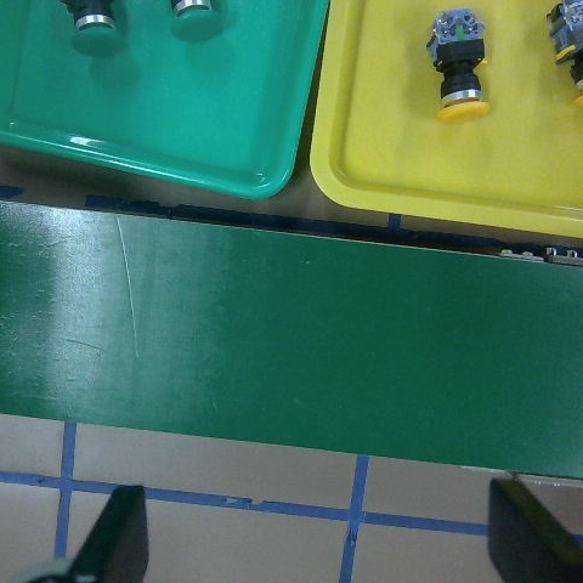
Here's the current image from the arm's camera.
> Lining up with the green tray seen at column 205, row 114 — what's the left/right and up/down move for the gripper? A rough figure will do.
About 3 in to the left and 6 in up.
> can u tell if the shallow yellow plastic tray seen at column 545, row 164 is left or right of gripper
Right.
> Along the direction of approach, how far does the shallow yellow plastic tray seen at column 545, row 164 lie ahead of the tips? A rough figure will do.
12 in ahead.
> How far is the green tray seen at column 205, row 114 from me, looking through this camera? A rough figure will do.
17 in or so.
> wrist view, fingers at the shallow yellow plastic tray seen at column 545, row 164, up or down?
Shift up, then it points at the shallow yellow plastic tray seen at column 545, row 164.
